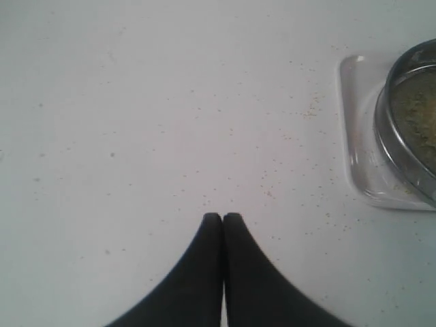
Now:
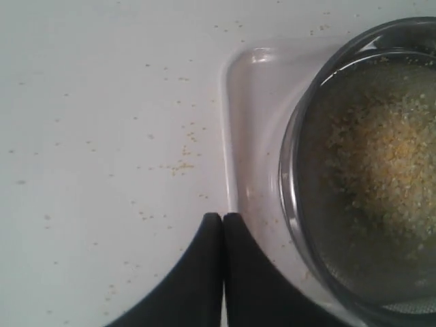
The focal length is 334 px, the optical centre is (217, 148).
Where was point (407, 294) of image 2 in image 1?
out of view
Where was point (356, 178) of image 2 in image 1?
[428, 127]
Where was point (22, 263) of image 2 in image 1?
[214, 150]
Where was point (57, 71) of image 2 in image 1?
[241, 60]
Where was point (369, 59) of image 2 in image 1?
[433, 66]
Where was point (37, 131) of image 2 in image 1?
[228, 87]
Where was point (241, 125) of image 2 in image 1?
[348, 95]
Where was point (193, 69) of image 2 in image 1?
[317, 66]
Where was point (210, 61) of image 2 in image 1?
[328, 63]
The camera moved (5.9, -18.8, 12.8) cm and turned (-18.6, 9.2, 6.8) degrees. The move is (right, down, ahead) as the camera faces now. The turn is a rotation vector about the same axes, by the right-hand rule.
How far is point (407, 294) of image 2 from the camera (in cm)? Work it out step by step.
Same point in image 1: out of view, so can't triangulate
Estimated depth ~ 23.9 cm
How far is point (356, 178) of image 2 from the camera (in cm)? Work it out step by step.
Same point in image 1: (428, 127)
Lens distortion: small
Corrected for the turn = (428, 127) rotated by (18.6, -9.2, -6.8) degrees = (363, -4)
Disparity in y = -4 - 178 = -182 px
Pixels from centre = -4 - 148 = -152 px
Depth = (focal length * move down - pixels from centre * move ahead) / disparity = (334 * (-18.8) - (-152) * 12.8) / (-182) = (-6279.2 - (-1945.6)) / (-182) = -4333.6 / (-182) = 23.8 cm
